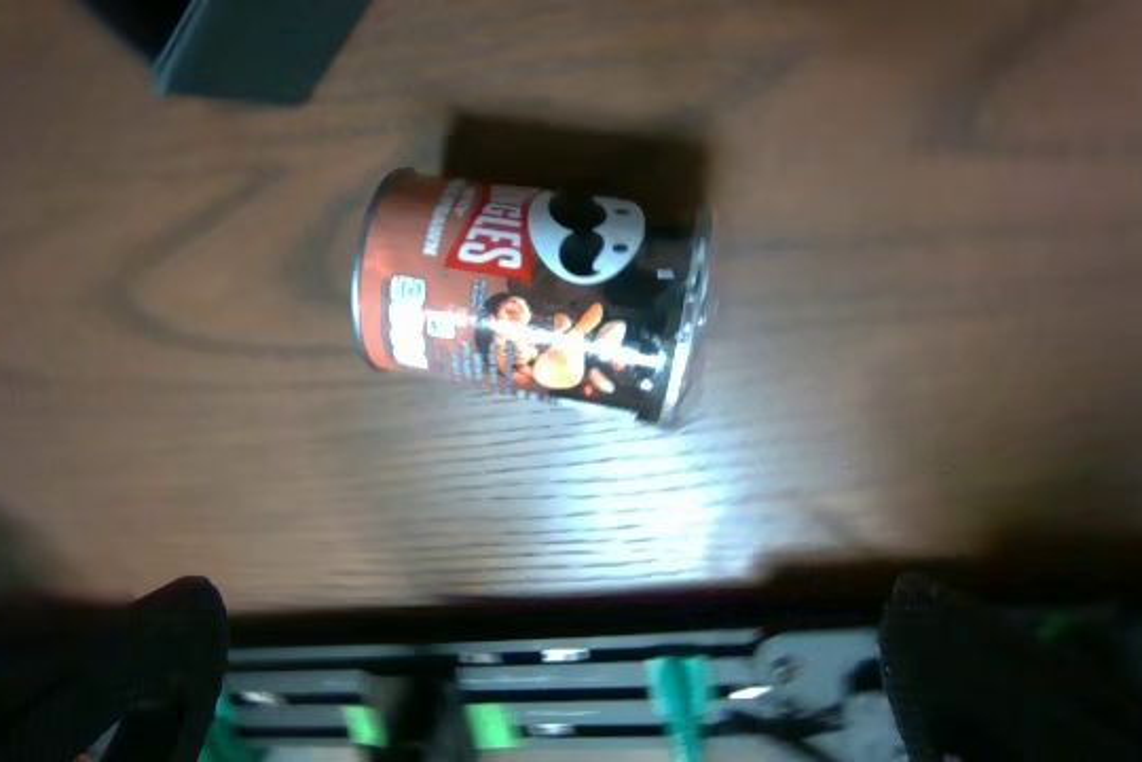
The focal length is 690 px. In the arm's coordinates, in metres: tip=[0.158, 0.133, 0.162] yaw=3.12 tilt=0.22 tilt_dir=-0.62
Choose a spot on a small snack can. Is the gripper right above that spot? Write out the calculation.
Small snack can: pixel (529, 288)
Going straight down, the gripper lands at: (616, 386)
Error right in the image: about -0.026 m
Error up in the image: about 0.028 m
Image right, in the arm's axes = (cos(yaw), sin(yaw)) = (cos(3.12), sin(3.12)) = (-1.000, 0.022)
Image up, in the arm's axes = (-sin(yaw), cos(yaw)) = (-0.022, -1.000)
Move = error right * image right + error up * image up = -0.026 * (-1.000, 0.022) + 0.028 * (-0.022, -1.000) = (0.025, -0.029) m
Target = tip + move = (0.158, 0.133) + (0.025, -0.029) = (0.183, 0.104) m
Length of the move = sqrt(0.025^2 + (-0.029)^2) = 0.038 m
Lined up (within 0.02 m)? 0.038 >= 0.02, so no
